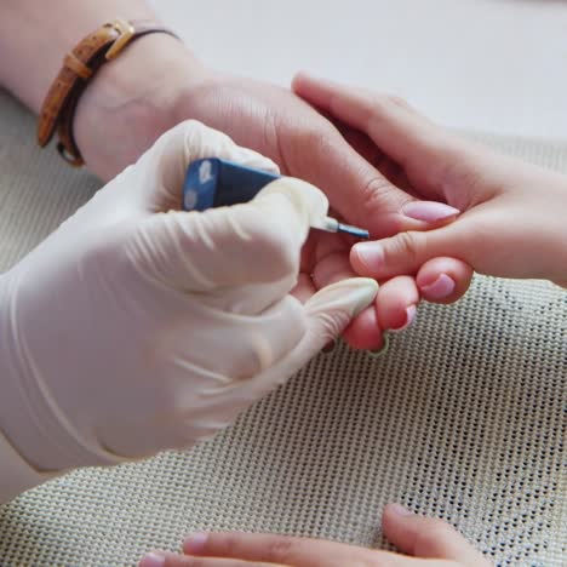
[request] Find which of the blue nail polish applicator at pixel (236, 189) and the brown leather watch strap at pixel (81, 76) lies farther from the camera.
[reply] the brown leather watch strap
